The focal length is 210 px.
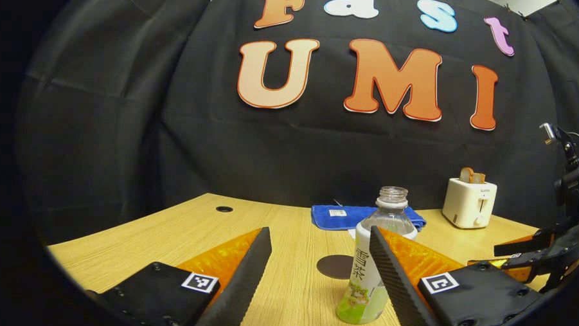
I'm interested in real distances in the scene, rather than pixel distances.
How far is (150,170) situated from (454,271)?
0.949 meters

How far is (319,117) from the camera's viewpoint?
655 millimetres

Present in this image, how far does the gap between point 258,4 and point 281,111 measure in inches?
23.79

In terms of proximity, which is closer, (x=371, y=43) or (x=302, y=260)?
(x=302, y=260)

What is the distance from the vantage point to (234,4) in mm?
664

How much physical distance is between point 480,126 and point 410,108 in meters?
0.340

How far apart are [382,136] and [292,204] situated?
410 mm

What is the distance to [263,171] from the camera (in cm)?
71.7

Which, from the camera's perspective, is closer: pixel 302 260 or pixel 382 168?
pixel 302 260

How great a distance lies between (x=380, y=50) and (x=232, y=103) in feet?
1.925

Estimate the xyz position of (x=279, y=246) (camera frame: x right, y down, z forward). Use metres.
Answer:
(-0.030, 0.225, 0.452)

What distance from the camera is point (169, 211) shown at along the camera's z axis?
563 mm

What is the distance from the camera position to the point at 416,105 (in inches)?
23.02

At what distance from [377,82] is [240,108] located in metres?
0.493

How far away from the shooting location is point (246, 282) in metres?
0.091

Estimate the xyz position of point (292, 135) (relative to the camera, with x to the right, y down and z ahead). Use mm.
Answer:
(8, -104, 680)

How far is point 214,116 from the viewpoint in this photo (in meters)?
0.720

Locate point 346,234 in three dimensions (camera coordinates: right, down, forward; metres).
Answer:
(0.151, 0.228, 0.523)

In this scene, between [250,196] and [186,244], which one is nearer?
[186,244]

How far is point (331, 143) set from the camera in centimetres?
66.1

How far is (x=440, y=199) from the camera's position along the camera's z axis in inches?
24.41
